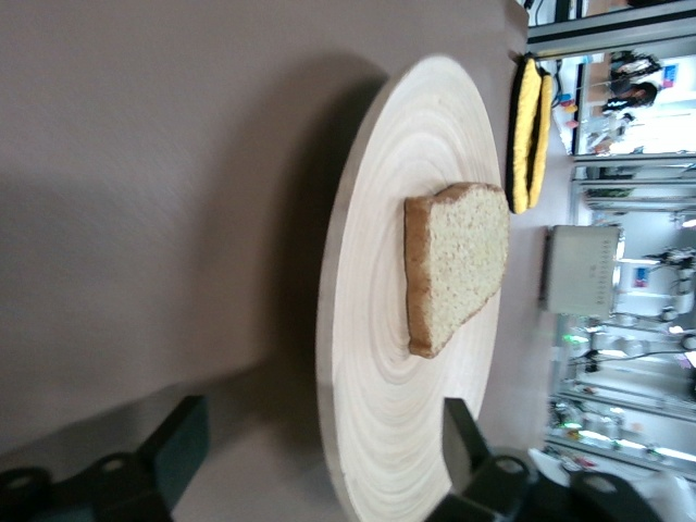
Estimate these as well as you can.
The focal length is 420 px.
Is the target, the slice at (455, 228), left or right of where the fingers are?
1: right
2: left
1
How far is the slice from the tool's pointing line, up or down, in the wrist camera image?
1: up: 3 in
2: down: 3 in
1
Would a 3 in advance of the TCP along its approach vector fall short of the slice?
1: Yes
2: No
1
